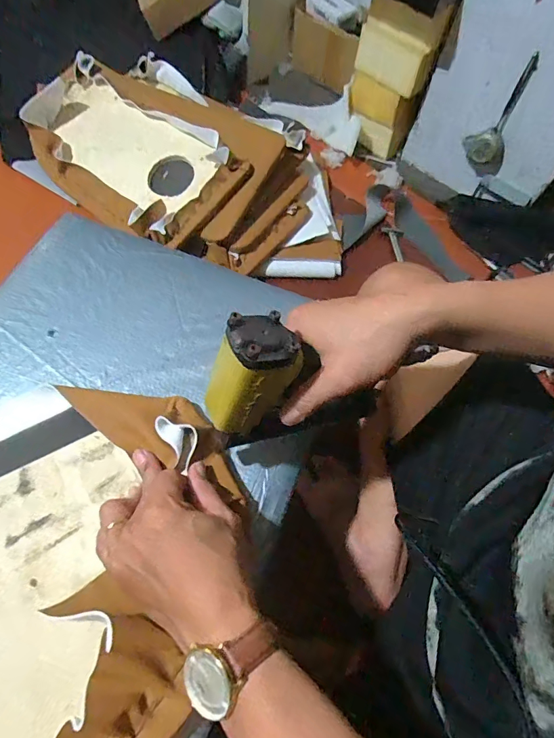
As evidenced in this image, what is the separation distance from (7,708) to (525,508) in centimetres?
42.3

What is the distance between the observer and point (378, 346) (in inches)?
11.86

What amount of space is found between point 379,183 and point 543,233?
0.41 m

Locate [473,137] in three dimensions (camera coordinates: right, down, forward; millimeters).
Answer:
(409, -484, 875)

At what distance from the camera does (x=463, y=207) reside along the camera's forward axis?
1001 mm

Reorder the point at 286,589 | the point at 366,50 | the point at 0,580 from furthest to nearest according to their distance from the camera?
the point at 366,50 > the point at 286,589 > the point at 0,580

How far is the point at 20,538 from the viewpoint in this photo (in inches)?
13.96

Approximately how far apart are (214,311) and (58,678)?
35.8 centimetres

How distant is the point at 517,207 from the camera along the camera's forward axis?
971 mm

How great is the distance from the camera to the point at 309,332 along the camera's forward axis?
324mm

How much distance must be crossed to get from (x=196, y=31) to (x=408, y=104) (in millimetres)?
550

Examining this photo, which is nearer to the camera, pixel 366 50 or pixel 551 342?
pixel 551 342

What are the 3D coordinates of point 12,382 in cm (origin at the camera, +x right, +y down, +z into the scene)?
(-27.2, 1.4, 43.1)

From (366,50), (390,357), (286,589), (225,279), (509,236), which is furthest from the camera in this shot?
(509,236)

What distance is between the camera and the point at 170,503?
0.30m

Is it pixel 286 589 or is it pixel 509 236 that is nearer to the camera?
pixel 286 589

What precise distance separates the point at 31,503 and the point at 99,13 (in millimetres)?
1473

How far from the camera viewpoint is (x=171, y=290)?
0.50 m

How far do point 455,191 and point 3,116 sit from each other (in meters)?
1.05

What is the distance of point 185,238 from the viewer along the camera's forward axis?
741 mm

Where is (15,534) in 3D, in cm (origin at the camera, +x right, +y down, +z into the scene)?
(-22.2, 14.1, 35.6)

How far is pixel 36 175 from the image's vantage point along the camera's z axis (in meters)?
0.90

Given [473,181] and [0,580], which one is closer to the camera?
[0,580]
